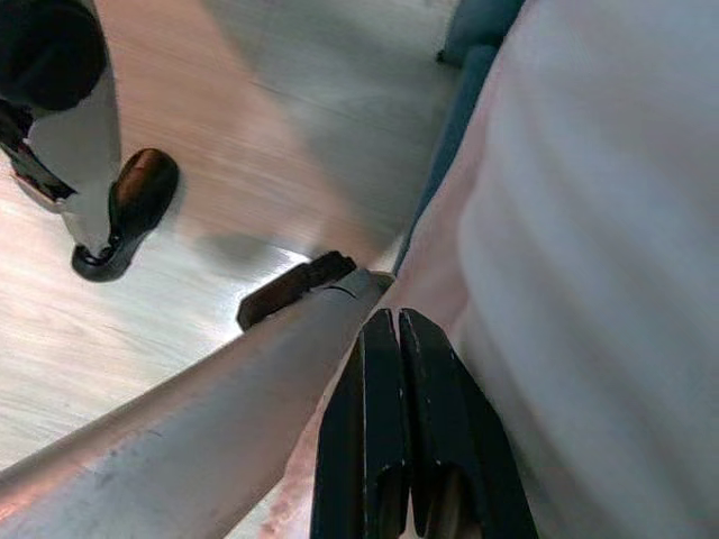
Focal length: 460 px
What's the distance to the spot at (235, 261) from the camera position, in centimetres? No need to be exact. 58 cm.
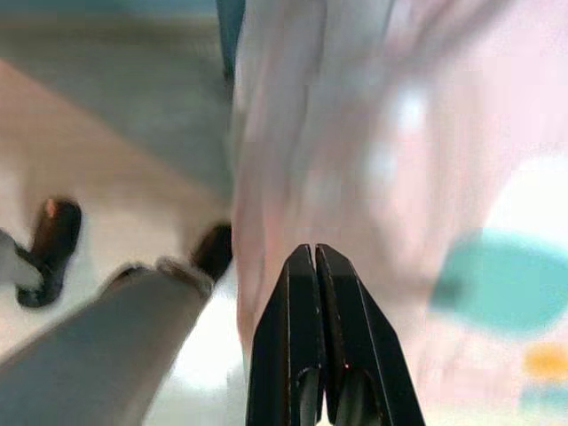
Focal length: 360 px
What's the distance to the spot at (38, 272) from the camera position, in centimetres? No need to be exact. 55 cm.
